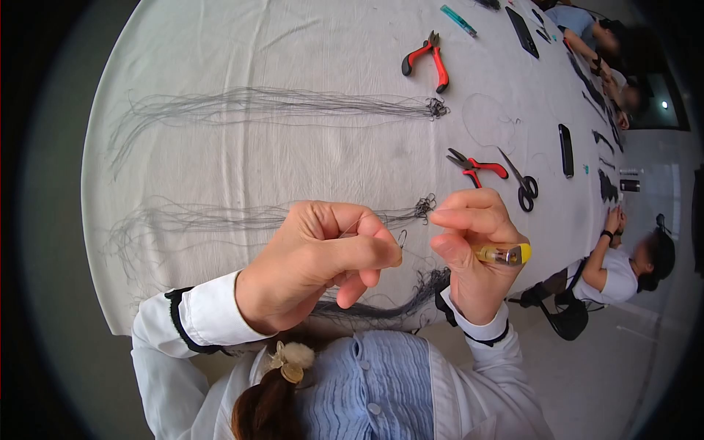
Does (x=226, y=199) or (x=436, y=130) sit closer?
(x=226, y=199)

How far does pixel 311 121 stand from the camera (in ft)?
0.745

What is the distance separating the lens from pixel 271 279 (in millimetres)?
106

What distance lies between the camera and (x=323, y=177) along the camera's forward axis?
0.240m

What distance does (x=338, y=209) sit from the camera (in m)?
0.144

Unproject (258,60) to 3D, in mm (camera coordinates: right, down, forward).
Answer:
(-131, -196, 196)

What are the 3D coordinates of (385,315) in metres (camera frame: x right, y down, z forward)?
(0.024, 0.123, 0.279)

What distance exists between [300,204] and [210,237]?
15.1 centimetres

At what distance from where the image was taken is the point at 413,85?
25.6 cm

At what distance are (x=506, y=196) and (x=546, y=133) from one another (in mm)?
238

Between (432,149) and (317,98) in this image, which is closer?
(317,98)

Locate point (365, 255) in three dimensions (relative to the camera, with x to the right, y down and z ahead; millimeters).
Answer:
(-1, 16, 112)

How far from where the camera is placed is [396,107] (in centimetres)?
25.3

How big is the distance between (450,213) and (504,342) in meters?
0.233

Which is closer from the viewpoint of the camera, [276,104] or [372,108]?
[276,104]

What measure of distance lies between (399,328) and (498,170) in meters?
0.279

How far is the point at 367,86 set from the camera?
241 millimetres

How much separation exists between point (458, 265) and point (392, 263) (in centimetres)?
4.4

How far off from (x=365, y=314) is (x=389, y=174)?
17.6cm

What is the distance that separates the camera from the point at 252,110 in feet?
0.674

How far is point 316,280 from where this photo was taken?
0.110 meters

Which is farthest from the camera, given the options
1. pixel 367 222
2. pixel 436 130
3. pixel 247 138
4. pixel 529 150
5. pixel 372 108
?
pixel 529 150

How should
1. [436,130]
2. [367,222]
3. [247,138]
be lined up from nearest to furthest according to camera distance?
[367,222], [247,138], [436,130]
